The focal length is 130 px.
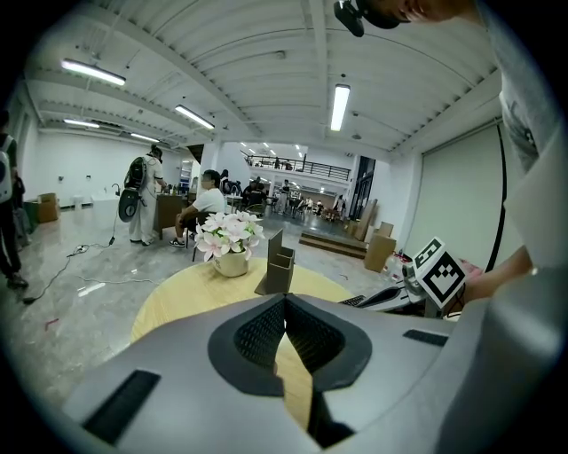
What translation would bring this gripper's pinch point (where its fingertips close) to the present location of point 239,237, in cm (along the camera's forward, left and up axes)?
(21.9, 11.7, 3.4)

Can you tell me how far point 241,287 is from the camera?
355mm

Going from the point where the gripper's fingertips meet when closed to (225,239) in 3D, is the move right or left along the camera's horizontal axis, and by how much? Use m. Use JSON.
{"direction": "left", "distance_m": 0.148}

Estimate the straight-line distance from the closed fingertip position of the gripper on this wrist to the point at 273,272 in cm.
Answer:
22.2

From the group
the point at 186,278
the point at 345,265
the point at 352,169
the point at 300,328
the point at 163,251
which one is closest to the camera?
the point at 300,328

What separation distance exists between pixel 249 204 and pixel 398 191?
3728mm

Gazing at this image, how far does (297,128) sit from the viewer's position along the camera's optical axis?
2.998m

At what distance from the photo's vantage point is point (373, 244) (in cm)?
241.7

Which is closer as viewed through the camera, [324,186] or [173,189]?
[173,189]

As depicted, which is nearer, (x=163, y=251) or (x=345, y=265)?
(x=163, y=251)

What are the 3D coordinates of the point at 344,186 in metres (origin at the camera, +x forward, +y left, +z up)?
(4.504, -2.262, 1.565)

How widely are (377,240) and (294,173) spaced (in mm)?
3576

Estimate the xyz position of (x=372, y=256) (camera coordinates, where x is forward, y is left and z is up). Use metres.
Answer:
(2.404, -1.820, -0.552)

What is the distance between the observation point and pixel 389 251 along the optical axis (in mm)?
2224

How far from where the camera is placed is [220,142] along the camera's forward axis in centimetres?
378.6

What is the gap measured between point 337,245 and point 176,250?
337.8 cm

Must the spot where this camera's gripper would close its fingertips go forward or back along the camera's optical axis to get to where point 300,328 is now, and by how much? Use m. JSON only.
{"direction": "back", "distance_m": 0.026}

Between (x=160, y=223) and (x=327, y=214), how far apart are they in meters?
4.903

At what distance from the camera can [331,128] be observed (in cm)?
213.3

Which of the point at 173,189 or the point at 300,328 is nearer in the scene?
the point at 300,328

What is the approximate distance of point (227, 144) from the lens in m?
4.081

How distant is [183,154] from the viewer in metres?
4.394

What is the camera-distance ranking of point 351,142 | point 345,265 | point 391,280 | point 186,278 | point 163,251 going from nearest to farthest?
1. point 186,278
2. point 163,251
3. point 391,280
4. point 345,265
5. point 351,142

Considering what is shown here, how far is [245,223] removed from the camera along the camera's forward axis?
1.153 ft

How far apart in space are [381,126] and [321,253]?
301.9cm

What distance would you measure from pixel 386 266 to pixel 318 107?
328.8cm

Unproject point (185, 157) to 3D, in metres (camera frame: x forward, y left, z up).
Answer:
(4.487, 4.068, 3.026)
